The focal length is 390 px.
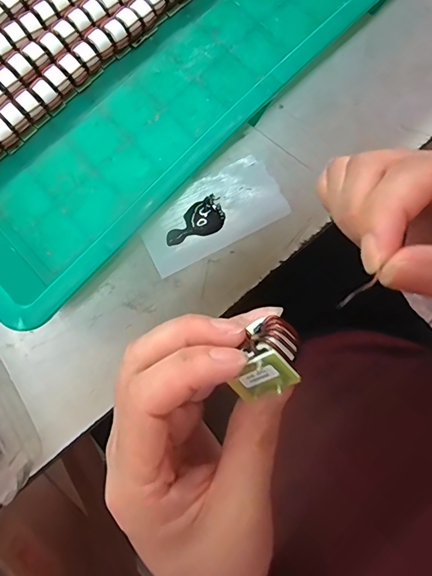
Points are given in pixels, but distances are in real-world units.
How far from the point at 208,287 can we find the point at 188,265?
0.071 feet

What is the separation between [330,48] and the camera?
0.322 m

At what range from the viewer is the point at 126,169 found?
29.5cm

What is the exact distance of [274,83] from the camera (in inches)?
12.51

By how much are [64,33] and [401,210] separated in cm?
26.4

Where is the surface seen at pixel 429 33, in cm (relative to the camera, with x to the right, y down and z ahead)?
(18.8, -22.6, 34.6)

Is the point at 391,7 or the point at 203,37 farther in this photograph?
the point at 391,7

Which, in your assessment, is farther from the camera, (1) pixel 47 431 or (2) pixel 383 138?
(2) pixel 383 138

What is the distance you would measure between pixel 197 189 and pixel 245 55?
0.126 m

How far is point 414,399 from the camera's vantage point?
244 mm

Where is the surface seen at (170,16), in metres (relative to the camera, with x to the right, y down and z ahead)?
(-0.035, -0.232, 0.291)

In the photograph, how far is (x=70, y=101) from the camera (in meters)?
0.279

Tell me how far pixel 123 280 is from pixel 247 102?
0.176 m

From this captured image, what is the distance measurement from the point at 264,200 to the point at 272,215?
0.042 feet

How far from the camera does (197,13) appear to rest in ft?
0.981

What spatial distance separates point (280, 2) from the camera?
31.6 cm

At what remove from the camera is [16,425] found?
28.2 cm

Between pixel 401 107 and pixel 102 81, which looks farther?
pixel 401 107

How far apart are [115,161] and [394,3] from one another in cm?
28.7

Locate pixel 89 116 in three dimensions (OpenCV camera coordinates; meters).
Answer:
(-0.102, -0.138, 0.286)

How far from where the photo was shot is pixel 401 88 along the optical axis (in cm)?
34.3
